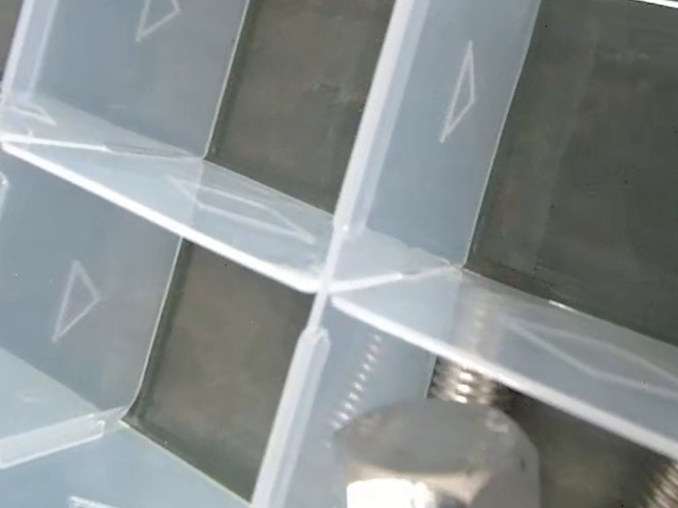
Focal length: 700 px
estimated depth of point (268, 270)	10 cm
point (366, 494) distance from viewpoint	8 cm
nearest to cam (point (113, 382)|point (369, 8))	point (369, 8)
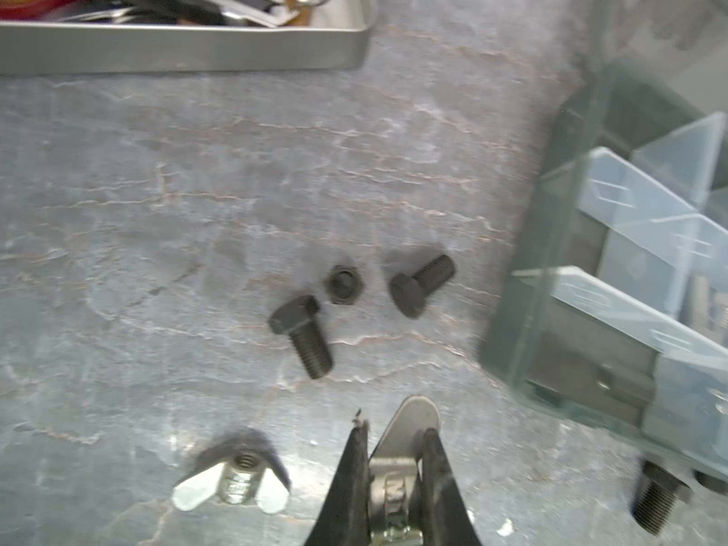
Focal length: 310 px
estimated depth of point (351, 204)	19 cm
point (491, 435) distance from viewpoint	19 cm
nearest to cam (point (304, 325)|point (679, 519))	point (304, 325)
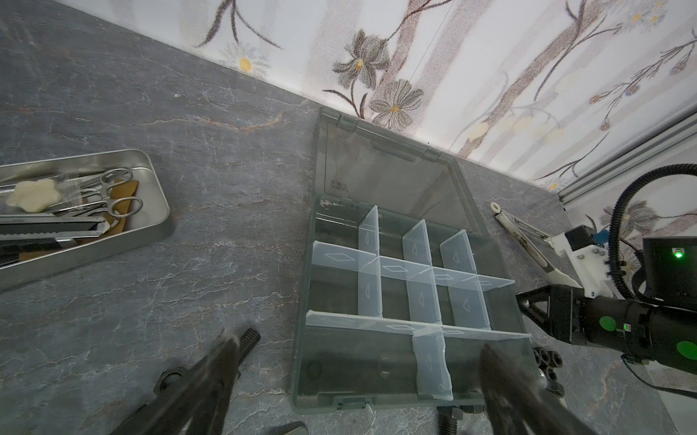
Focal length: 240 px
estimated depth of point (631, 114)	54 cm
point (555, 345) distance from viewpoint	40 cm
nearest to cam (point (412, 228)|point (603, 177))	point (412, 228)
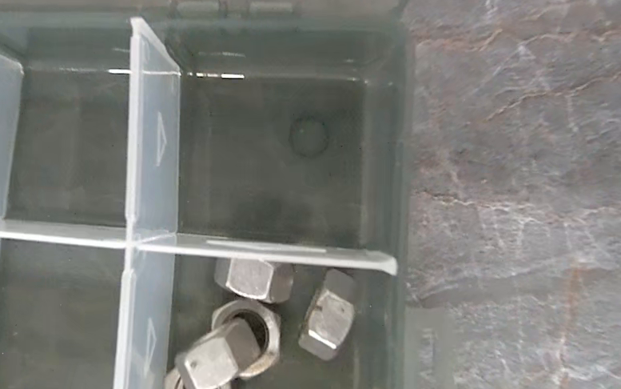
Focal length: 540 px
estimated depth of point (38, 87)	20 cm
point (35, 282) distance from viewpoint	20 cm
